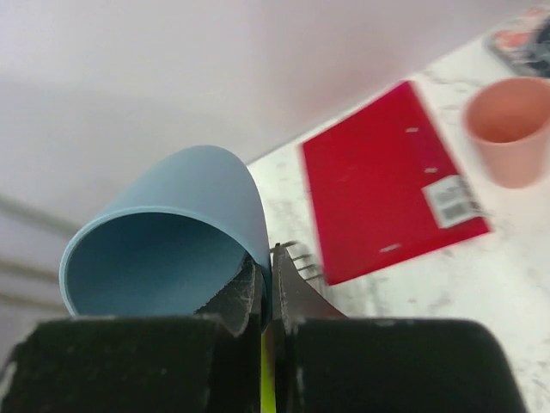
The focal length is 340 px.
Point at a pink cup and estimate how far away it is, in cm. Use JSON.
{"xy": [507, 118], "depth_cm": 40.1}
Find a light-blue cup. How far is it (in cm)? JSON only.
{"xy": [173, 238], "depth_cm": 18.4}
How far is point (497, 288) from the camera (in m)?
0.400
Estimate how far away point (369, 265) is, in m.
0.506
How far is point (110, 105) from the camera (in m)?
0.615
